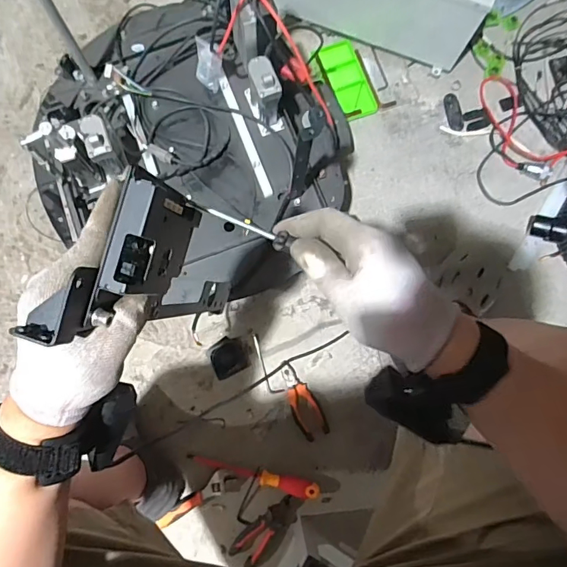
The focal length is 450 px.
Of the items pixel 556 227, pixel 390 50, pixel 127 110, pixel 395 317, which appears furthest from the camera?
pixel 390 50

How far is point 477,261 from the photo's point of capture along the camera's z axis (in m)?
0.902

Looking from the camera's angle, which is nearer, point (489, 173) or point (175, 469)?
point (175, 469)

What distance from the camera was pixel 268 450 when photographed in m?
0.882

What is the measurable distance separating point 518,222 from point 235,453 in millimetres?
740

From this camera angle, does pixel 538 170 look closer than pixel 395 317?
No

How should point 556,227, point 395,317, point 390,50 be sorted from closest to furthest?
point 395,317, point 556,227, point 390,50

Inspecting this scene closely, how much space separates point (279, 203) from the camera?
806 millimetres

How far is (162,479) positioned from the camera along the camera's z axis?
2.779 ft

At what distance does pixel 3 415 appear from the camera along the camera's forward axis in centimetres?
29.5

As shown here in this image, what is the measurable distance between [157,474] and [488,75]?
108.6 centimetres

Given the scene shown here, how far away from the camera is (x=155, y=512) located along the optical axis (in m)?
0.772

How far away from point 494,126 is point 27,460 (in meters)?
1.045

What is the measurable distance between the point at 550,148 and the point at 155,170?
821mm

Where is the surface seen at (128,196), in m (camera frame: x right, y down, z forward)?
(-0.091, -0.051, 0.258)

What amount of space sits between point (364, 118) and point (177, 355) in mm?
658

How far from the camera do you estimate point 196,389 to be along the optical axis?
89.1cm

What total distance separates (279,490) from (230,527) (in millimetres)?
117

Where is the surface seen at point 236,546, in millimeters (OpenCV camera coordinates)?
(-90, 485, 839)

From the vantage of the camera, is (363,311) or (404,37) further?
(404,37)

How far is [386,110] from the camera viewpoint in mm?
1022

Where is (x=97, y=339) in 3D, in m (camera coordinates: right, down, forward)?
(-0.114, 0.034, 0.269)

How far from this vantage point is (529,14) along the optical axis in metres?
1.045
